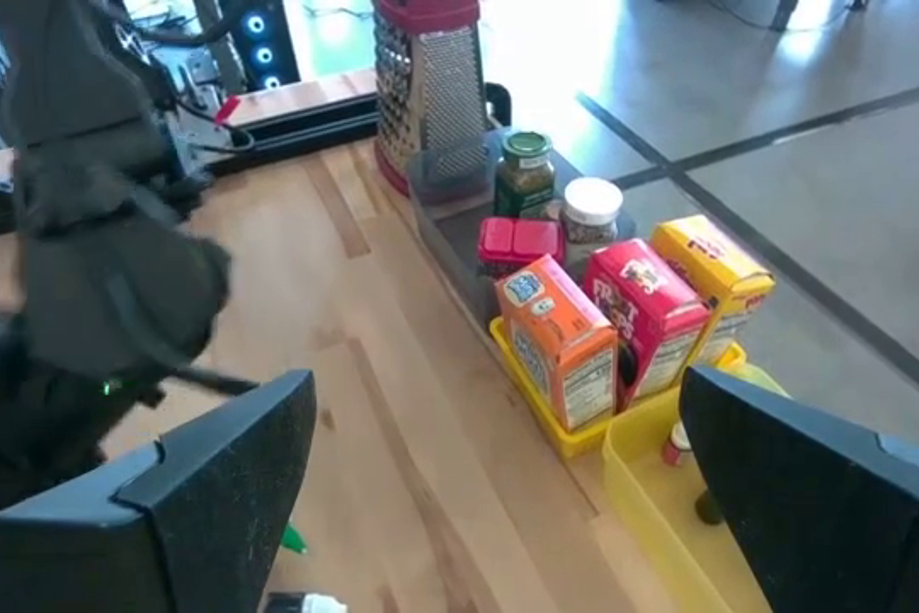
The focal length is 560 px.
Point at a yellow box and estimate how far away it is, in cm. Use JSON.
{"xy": [729, 280], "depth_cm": 33.7}
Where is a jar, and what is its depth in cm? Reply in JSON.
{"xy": [525, 169], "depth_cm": 47.6}
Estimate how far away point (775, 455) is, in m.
0.082
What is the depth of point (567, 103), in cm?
241.7
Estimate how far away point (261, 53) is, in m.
2.140
